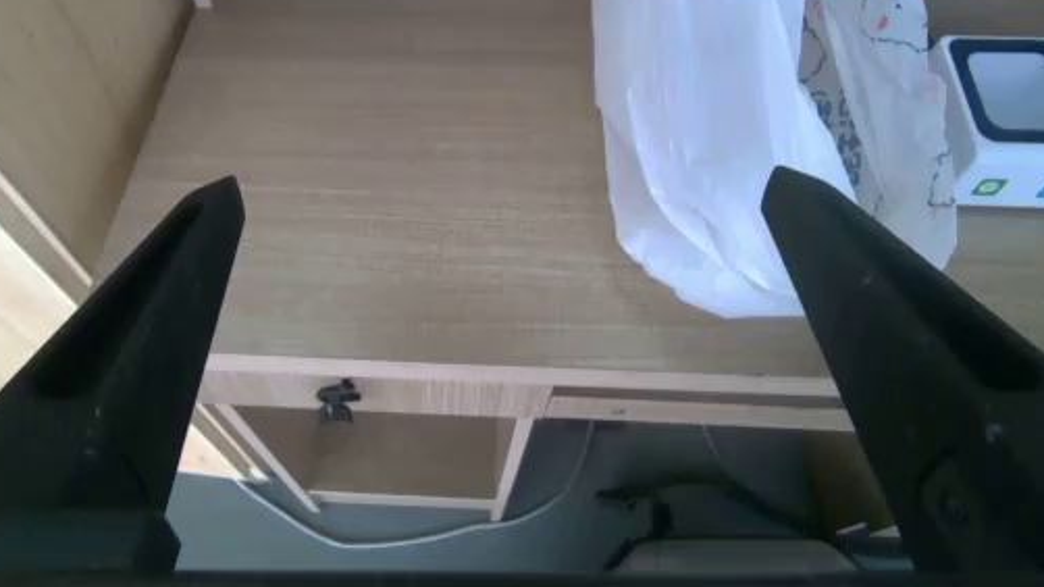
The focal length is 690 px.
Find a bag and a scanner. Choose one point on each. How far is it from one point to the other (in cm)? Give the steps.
Bag: pixel (739, 67), depth ~ 35.3 cm
Scanner: pixel (1020, 119), depth ~ 44.6 cm
Offset in the image plane ~ 22.8 cm
Depth offset = 44.6 - 35.3 = 9.3 cm
Total distance = sqrt(offset in the image plane**2 + depth offset**2) = sqrt(22.8**2 + 9.3**2) = 24.6 cm
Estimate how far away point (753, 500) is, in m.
1.005
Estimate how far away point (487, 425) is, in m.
0.960
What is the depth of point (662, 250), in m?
0.408
